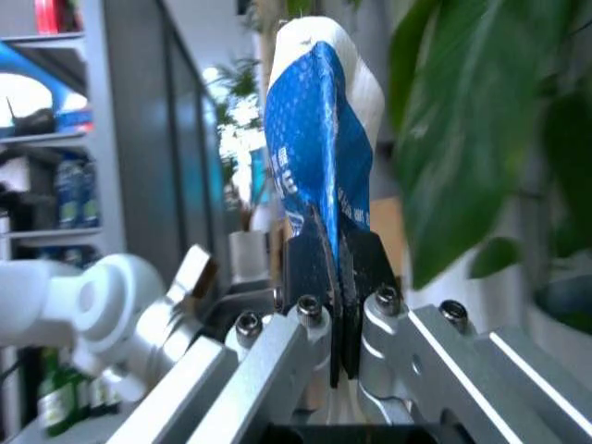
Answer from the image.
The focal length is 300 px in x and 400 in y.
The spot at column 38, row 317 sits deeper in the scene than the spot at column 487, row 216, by 10.3 cm.
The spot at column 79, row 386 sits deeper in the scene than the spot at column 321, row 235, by 87.6 cm.
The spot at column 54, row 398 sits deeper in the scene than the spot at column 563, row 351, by 60.7 cm.
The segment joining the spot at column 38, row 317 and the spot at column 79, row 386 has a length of 85.5 cm.
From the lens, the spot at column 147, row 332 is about 31.3 cm away.
